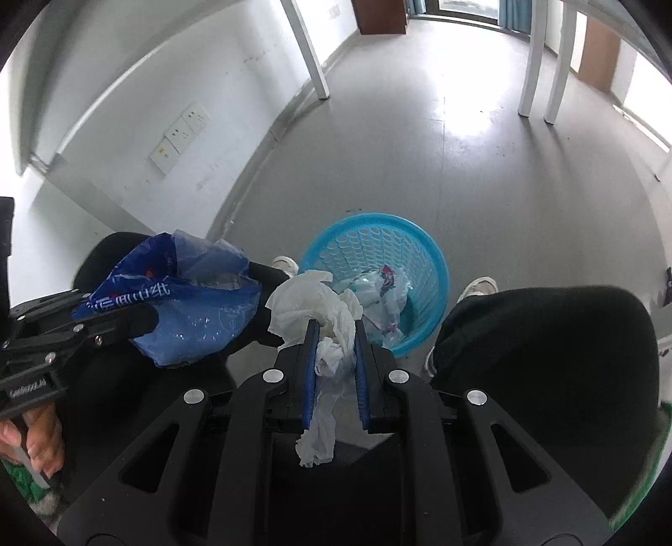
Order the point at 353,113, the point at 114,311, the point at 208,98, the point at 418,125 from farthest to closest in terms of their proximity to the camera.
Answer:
the point at 353,113 > the point at 418,125 > the point at 208,98 > the point at 114,311

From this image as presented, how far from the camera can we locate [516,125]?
0.801 metres

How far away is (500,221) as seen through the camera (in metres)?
0.668

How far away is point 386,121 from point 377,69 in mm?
615

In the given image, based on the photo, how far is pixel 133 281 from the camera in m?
0.111

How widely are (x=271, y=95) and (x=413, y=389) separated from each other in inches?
48.01

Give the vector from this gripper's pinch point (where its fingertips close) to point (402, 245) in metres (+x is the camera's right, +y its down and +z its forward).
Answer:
(0.138, -0.082, 0.386)

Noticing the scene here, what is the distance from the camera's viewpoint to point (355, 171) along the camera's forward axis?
872 millimetres

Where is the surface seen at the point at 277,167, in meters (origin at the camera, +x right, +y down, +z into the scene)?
(-0.228, -0.406, 0.983)

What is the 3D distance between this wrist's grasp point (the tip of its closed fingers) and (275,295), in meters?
0.038

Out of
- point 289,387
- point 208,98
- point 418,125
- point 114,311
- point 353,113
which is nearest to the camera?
point 289,387

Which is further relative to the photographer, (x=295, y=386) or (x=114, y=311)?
(x=114, y=311)

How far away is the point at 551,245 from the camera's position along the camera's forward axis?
59.2cm

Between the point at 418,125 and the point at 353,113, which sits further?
the point at 353,113

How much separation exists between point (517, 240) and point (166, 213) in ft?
3.455

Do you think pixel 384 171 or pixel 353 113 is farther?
pixel 353 113

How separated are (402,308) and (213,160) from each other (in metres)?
0.761

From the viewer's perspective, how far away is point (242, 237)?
873mm

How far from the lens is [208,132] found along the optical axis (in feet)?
2.327

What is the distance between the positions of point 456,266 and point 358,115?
799 mm

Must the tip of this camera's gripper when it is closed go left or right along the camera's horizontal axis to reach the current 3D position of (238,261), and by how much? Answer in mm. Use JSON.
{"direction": "left", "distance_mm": 63}

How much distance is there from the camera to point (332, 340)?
10.5 centimetres

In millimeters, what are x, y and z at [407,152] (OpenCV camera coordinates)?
(269, -420, 858)

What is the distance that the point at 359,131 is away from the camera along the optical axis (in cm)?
96.2

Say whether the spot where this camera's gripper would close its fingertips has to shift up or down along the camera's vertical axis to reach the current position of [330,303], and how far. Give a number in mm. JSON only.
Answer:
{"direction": "up", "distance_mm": 20}

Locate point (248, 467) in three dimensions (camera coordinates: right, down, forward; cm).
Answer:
(-2.0, 4.6, 4.4)

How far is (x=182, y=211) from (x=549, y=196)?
1241 millimetres
